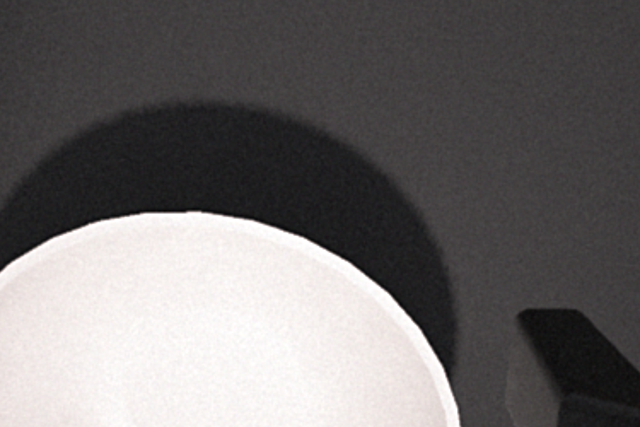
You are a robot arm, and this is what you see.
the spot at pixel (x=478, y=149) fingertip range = 0.138 m
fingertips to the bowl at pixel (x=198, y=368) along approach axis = 0.126 m
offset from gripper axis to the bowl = left by 0.026 m, down by 0.066 m
